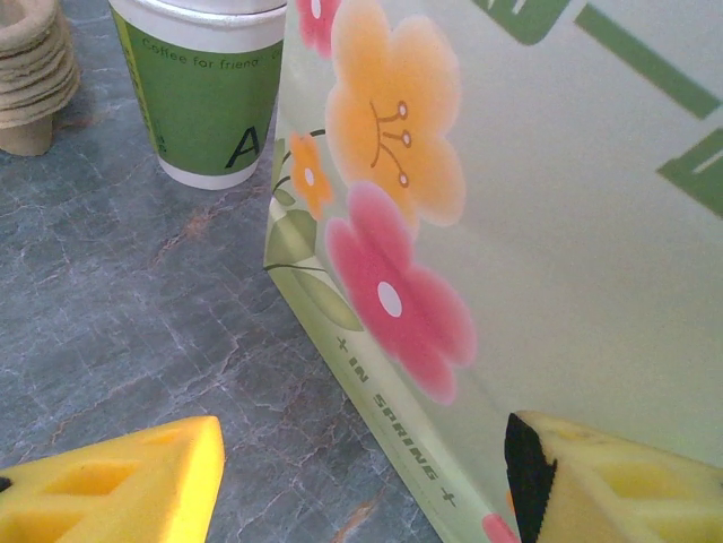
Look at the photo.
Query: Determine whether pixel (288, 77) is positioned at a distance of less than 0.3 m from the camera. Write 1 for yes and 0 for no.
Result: 1
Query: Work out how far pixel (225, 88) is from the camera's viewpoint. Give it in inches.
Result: About 7.8 in
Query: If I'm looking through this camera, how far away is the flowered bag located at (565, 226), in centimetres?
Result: About 8.3 cm
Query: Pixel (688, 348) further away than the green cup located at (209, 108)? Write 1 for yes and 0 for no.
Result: 0
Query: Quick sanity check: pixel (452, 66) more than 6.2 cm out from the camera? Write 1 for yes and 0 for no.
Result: 1
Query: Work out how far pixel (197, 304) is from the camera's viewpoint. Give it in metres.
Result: About 0.221 m
